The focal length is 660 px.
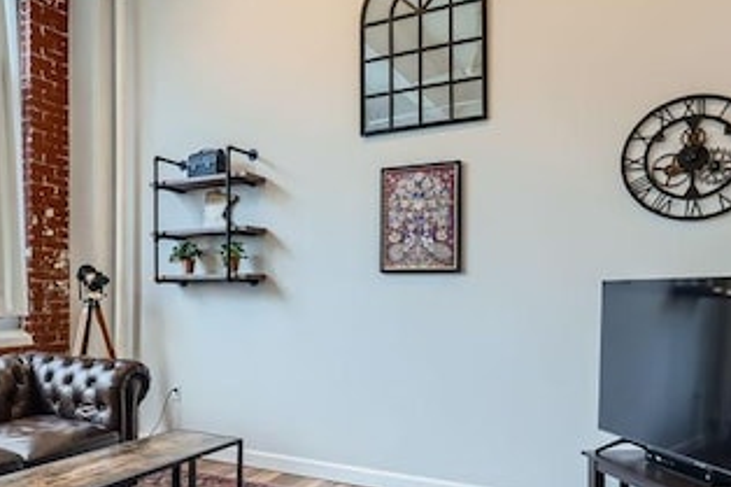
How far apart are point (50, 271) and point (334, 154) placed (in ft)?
7.16

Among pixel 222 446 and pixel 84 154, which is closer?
pixel 222 446

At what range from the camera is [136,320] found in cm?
445

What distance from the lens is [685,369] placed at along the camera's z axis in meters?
2.63

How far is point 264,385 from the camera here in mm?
4040

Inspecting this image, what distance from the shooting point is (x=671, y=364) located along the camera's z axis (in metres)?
2.69

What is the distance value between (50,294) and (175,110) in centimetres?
155

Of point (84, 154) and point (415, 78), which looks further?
point (84, 154)

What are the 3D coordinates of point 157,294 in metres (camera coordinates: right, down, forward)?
(-1.46, 0.36, 4.41)

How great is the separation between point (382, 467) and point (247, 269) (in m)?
1.46

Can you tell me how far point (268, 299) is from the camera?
406 cm

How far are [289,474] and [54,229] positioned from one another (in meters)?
2.38

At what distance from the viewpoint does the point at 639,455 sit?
2.85 meters

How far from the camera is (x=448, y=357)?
3.58 metres

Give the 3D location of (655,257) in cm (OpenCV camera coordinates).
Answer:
(130, 9, 323)

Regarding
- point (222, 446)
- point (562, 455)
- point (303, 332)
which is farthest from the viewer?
point (303, 332)

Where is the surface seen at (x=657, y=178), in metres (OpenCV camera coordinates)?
(1.29, -0.27, 3.24)

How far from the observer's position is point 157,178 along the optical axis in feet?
14.6

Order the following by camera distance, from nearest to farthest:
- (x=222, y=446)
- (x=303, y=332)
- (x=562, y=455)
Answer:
(x=222, y=446), (x=562, y=455), (x=303, y=332)

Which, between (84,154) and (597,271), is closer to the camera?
(597,271)

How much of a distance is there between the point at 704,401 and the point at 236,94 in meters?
3.08

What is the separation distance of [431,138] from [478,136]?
0.82ft

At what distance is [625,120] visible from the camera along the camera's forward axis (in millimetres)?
3337
